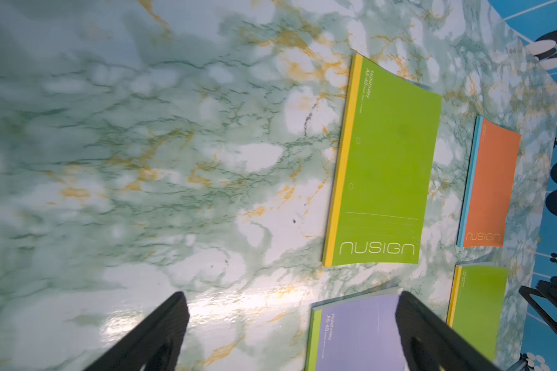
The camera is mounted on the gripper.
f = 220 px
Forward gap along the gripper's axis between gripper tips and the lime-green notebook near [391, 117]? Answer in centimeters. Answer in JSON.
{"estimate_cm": 20.3}
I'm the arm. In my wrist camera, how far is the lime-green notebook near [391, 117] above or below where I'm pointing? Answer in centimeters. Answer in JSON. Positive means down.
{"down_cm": -3.5}
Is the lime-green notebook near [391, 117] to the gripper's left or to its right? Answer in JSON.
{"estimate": "right"}
